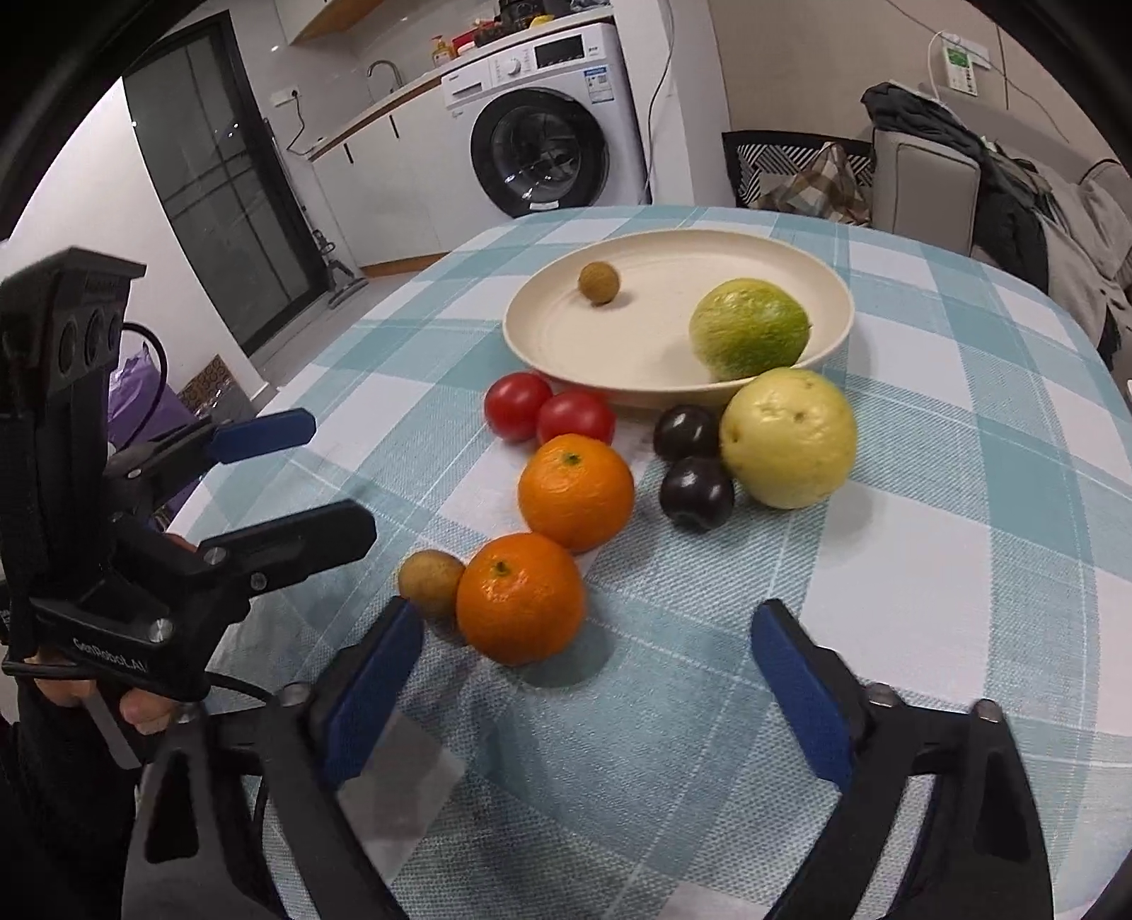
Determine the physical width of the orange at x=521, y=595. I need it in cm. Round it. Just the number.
4

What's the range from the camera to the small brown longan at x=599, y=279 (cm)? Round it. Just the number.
24

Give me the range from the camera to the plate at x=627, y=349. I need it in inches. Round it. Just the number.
9

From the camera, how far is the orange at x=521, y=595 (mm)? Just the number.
116

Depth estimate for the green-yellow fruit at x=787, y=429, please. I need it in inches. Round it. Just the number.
5

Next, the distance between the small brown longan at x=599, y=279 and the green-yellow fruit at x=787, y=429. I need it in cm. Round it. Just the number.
18

